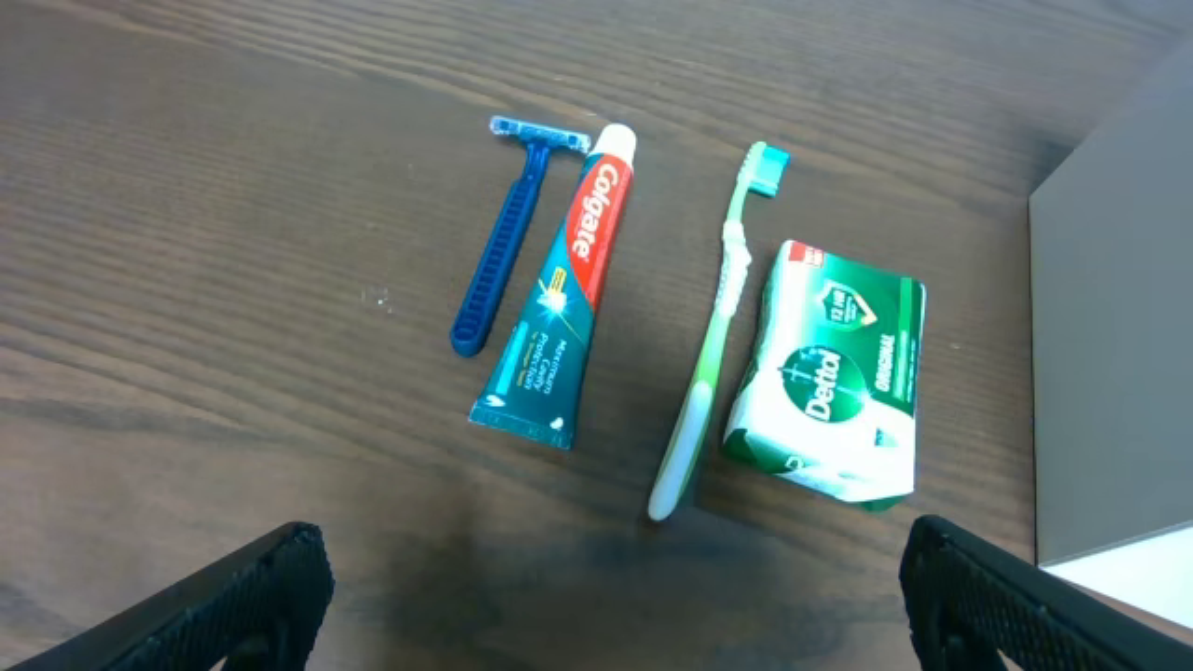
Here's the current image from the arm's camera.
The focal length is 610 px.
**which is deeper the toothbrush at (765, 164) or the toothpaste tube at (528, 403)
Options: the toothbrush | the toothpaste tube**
the toothbrush

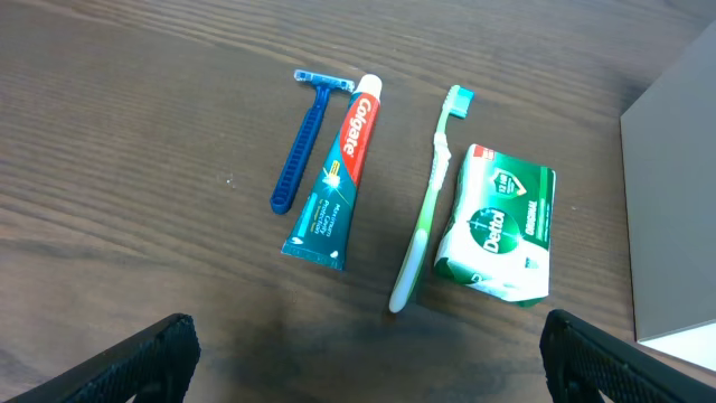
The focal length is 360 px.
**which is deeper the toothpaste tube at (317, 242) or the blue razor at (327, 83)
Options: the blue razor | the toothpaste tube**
the blue razor

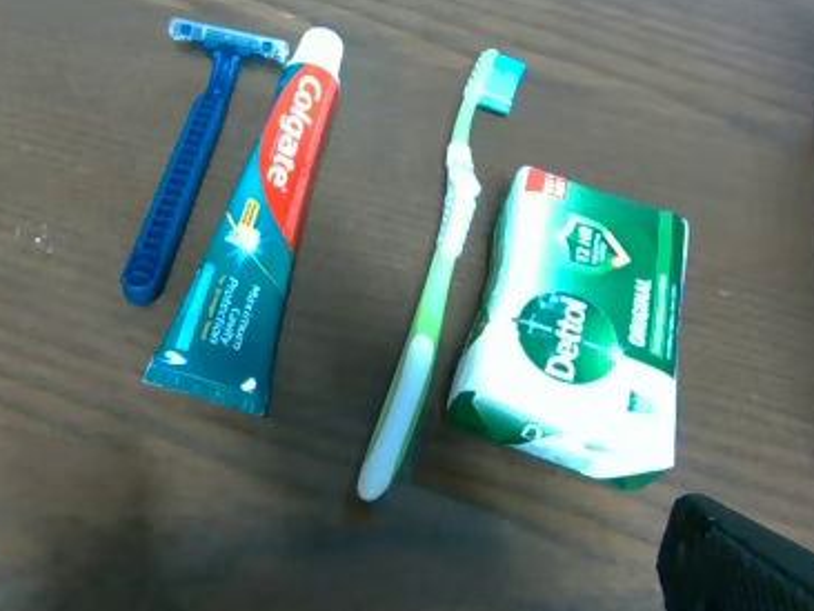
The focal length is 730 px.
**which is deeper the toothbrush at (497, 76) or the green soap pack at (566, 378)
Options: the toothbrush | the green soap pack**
the toothbrush

